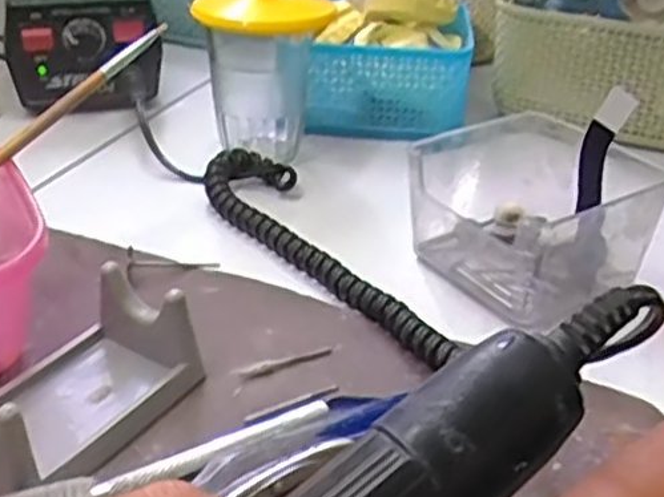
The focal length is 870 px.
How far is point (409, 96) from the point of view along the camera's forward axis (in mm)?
564

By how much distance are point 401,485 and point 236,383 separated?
0.204m

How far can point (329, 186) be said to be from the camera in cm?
52.0

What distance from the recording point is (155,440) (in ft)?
1.075

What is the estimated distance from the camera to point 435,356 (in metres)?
0.358

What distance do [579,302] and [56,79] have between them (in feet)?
1.225

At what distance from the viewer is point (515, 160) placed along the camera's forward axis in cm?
47.5

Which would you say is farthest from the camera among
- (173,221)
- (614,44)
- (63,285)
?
(614,44)

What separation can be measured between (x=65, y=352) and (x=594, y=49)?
0.376 metres

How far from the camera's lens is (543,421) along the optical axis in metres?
0.171

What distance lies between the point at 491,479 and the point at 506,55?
46.2cm

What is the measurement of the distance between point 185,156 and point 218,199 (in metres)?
0.101

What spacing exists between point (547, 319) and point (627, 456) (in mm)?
134

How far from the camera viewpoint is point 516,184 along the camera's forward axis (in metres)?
0.480

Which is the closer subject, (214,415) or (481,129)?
(214,415)

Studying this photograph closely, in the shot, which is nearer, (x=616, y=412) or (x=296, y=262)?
(x=616, y=412)

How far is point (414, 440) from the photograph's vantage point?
167 mm

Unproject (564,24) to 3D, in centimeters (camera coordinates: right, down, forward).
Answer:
(14.8, -14.3, 55.1)

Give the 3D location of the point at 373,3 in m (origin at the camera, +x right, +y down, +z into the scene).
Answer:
(0.029, -0.172, 0.604)

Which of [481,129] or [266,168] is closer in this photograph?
[481,129]

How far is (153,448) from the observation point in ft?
1.061

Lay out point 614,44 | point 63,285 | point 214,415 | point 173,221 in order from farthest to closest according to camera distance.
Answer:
point 614,44
point 173,221
point 63,285
point 214,415

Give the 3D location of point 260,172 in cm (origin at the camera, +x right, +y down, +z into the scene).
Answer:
(-4.2, -4.5, 51.0)
